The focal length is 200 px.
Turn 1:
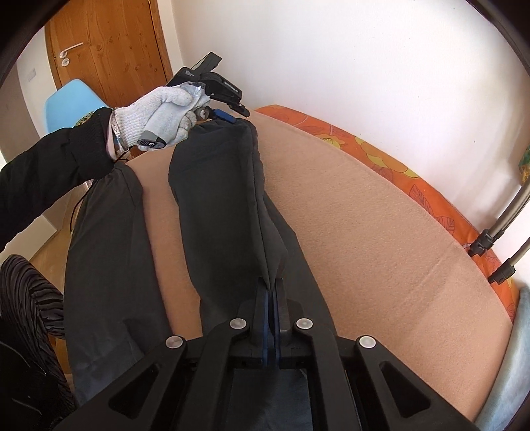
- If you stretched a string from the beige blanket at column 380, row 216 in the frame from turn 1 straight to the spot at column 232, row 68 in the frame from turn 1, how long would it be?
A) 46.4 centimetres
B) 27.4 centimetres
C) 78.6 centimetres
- C) 78.6 centimetres
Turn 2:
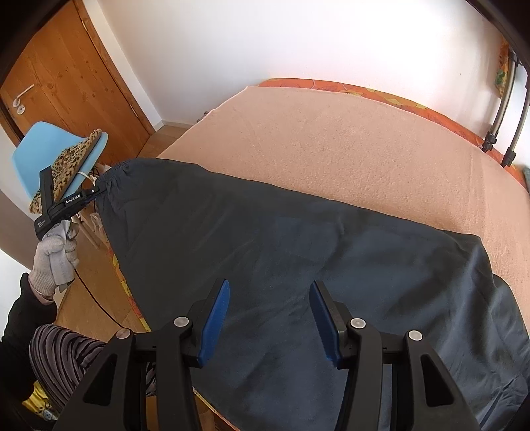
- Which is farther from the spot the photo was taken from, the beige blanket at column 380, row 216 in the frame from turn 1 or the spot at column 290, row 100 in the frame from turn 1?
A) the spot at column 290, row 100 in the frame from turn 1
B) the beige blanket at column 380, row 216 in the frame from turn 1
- A) the spot at column 290, row 100 in the frame from turn 1
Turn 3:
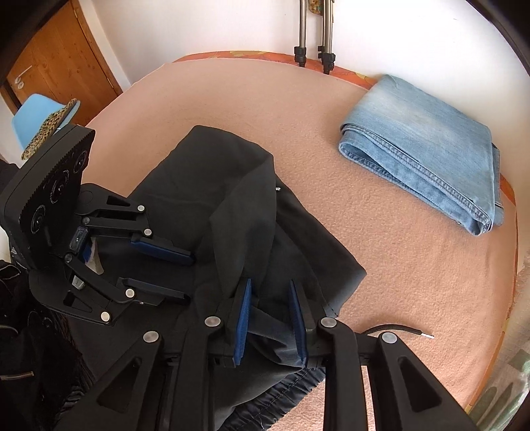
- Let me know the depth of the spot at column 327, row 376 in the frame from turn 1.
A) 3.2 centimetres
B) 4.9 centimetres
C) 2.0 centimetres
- B) 4.9 centimetres
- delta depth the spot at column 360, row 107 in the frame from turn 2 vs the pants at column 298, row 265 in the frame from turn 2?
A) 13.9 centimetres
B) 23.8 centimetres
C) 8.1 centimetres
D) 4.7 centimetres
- A) 13.9 centimetres
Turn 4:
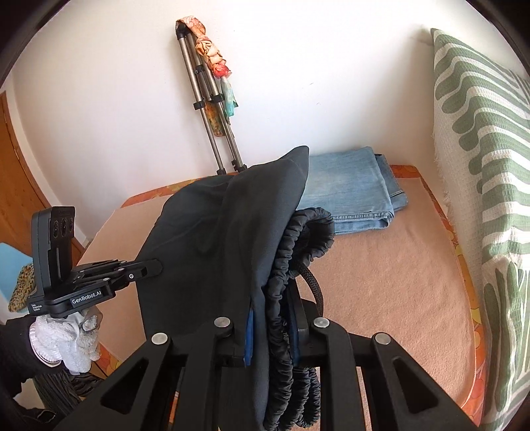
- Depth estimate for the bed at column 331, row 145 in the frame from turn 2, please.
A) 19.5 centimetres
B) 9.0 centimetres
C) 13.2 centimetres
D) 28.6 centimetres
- D) 28.6 centimetres
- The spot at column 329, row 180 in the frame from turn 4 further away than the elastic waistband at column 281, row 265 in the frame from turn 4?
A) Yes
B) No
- A) Yes
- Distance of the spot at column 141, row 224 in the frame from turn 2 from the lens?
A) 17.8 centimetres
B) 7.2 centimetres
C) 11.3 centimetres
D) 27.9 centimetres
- D) 27.9 centimetres
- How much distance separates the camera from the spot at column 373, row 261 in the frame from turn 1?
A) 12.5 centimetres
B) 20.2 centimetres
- B) 20.2 centimetres
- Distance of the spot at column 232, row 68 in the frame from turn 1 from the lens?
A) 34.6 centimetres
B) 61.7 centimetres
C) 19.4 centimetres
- B) 61.7 centimetres
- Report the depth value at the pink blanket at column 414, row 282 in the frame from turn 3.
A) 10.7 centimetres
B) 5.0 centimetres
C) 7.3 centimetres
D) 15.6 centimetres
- D) 15.6 centimetres
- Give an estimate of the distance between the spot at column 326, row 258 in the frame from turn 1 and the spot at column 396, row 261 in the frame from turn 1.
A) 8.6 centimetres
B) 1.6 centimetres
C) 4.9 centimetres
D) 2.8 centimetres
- A) 8.6 centimetres
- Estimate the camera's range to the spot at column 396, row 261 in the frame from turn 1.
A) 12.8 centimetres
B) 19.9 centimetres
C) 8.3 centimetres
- B) 19.9 centimetres
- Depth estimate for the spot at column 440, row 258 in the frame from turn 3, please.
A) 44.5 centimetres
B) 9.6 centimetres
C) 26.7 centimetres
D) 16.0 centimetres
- D) 16.0 centimetres
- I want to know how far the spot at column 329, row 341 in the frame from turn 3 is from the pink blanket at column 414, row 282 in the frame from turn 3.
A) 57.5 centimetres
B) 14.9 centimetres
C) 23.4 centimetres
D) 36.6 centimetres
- B) 14.9 centimetres
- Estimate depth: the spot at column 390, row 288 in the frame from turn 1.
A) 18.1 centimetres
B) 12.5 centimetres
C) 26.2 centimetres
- A) 18.1 centimetres
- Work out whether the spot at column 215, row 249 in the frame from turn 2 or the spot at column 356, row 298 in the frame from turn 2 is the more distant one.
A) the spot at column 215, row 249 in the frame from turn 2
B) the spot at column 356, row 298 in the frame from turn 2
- A) the spot at column 215, row 249 in the frame from turn 2
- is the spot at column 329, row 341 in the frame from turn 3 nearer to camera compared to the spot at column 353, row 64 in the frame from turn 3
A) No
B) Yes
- B) Yes
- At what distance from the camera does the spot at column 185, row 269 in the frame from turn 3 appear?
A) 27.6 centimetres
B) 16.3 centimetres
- B) 16.3 centimetres
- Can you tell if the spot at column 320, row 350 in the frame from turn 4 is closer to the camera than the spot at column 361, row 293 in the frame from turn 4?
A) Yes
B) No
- A) Yes
